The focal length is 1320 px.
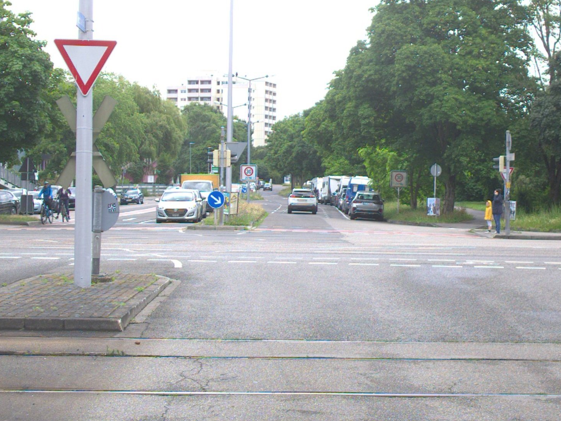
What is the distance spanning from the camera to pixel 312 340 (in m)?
13.4

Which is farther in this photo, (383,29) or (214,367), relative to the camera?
(383,29)

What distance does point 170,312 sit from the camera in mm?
15277

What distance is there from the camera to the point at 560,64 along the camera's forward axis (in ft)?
207

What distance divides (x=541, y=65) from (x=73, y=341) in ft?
196

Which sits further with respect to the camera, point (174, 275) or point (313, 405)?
point (174, 275)

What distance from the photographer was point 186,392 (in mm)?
9882

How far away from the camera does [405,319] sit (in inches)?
588

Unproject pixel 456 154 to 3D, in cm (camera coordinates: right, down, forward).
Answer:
(876, -279, 6576)

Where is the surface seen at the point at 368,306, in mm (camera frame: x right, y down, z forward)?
(1069, 1155, 16061)

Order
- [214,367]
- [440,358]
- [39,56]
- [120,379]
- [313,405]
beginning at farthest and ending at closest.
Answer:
1. [39,56]
2. [440,358]
3. [214,367]
4. [120,379]
5. [313,405]

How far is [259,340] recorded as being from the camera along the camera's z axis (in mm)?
13465

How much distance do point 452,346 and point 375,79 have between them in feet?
178

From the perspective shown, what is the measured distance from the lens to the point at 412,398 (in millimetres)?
9837

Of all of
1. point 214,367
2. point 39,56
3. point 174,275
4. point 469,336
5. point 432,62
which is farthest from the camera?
point 432,62

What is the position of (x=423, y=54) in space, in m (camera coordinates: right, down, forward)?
(6.99, -7.59, 64.71)

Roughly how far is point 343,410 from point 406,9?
61.0m

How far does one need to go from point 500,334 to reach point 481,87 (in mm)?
53670

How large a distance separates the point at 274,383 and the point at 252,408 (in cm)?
114

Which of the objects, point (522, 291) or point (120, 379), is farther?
point (522, 291)

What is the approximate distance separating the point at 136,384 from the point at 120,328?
3.52 metres

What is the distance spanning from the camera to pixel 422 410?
9269 mm

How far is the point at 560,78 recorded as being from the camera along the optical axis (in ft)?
227
